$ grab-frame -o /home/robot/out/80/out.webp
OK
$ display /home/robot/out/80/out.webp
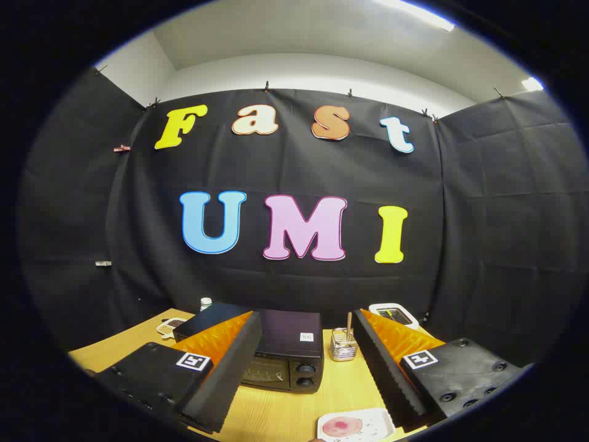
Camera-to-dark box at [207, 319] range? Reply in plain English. I'd estimate 40.6 cm.
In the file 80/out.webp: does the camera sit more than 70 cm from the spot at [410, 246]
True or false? true
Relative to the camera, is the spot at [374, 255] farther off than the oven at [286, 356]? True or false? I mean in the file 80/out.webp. true
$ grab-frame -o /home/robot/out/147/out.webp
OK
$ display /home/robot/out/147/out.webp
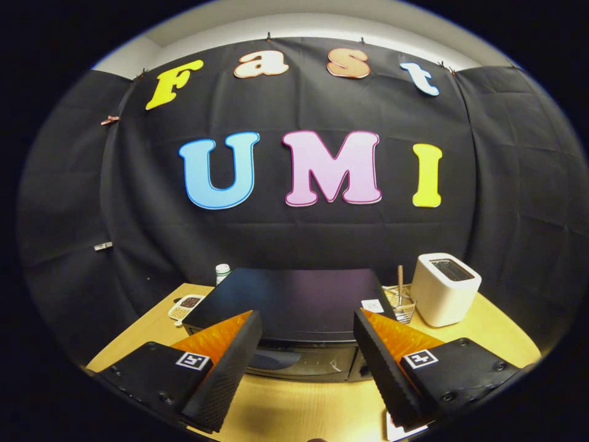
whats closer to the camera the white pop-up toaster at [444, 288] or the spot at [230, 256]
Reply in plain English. That's the white pop-up toaster at [444, 288].
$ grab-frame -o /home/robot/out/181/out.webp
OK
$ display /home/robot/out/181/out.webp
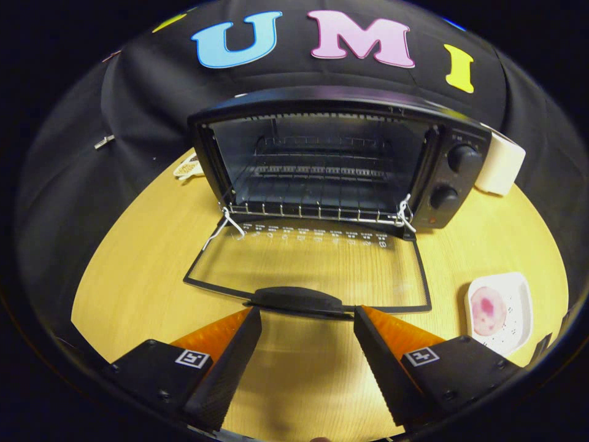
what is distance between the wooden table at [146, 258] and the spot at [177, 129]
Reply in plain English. About 61.5 cm, straight-line.
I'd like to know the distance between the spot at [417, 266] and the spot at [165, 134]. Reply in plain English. Close to 90.7 cm.
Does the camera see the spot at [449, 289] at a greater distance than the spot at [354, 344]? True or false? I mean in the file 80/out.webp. true
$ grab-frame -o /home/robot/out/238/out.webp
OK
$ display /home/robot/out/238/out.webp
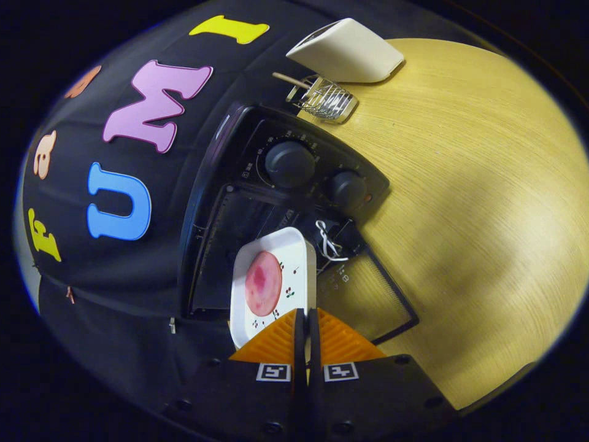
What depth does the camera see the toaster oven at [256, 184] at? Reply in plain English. The camera is 15.1 cm from the toaster oven at [256, 184].
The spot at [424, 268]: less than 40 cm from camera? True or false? true
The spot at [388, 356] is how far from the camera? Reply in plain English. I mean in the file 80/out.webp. Approximately 6.7 cm.
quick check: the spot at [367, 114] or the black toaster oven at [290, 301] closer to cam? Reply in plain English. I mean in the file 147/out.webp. That's the black toaster oven at [290, 301].
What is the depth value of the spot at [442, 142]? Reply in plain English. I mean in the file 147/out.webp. 65.0 cm or so.
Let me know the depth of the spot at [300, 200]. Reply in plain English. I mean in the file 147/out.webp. I'd estimate 71.0 cm.
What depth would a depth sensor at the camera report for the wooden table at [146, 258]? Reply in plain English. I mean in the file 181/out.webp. The wooden table at [146, 258] sits about 28.2 cm away.
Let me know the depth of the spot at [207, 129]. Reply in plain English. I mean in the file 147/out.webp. About 67.0 cm.
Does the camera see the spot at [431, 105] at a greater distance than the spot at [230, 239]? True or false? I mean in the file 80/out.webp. true
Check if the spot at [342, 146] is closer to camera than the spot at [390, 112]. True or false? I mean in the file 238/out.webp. true
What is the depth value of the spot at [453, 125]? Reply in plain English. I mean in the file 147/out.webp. Maybe 63.0 cm.
